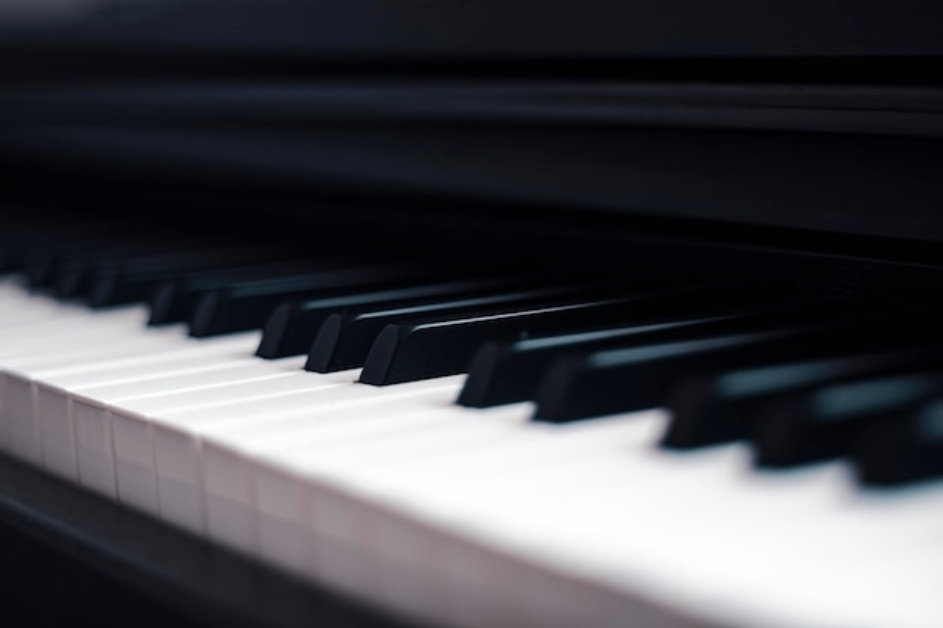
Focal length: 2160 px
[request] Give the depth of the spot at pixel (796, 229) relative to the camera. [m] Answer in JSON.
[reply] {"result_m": 0.47}
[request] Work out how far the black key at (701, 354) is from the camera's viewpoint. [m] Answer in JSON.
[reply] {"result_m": 0.42}
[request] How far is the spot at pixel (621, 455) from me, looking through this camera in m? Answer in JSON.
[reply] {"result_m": 0.37}
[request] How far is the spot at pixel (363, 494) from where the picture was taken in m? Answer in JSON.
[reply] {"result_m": 0.36}
